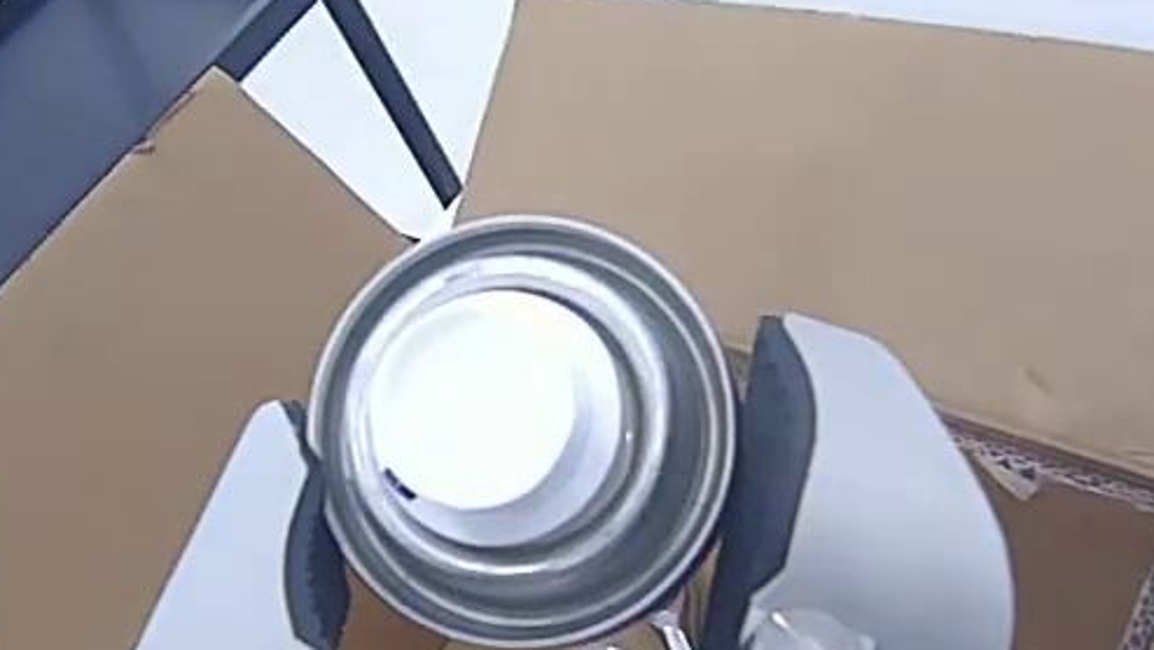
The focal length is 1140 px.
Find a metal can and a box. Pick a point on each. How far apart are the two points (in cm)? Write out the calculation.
Metal can: pixel (519, 417), depth ≈ 10.1 cm
Box: pixel (1068, 237), depth ≈ 32.6 cm
Difference in the image plane ≈ 15.4 cm
Depth difference = 32.6 - 10.1 = 22.5 cm
Distance = sqrt(difference in the image plane^2 + depth difference^2) = sqrt(15.4^2 + 22.5^2) = 27.3 cm
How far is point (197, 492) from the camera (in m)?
0.43
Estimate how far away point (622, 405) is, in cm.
10.2
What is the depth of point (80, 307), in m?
0.41
